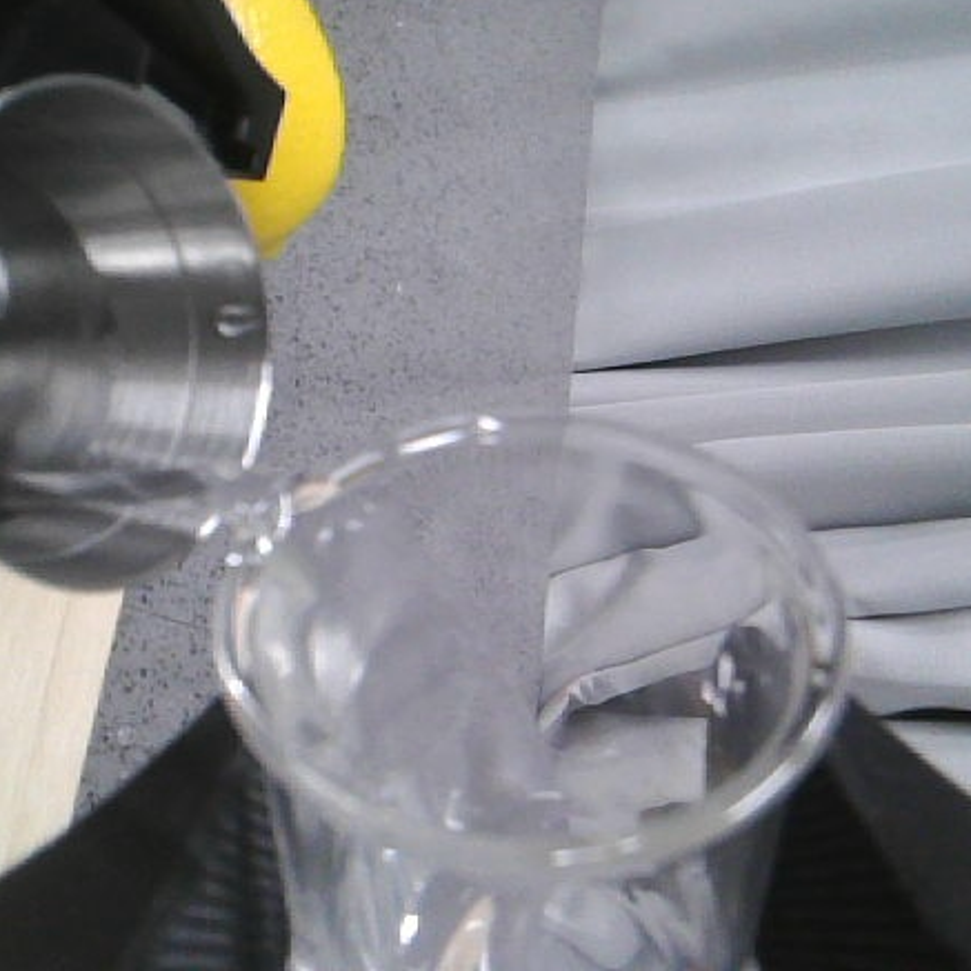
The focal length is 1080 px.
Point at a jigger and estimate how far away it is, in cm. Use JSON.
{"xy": [45, 365], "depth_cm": 11.3}
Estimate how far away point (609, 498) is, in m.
0.133
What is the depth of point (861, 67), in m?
0.662
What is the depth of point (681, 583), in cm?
12.4
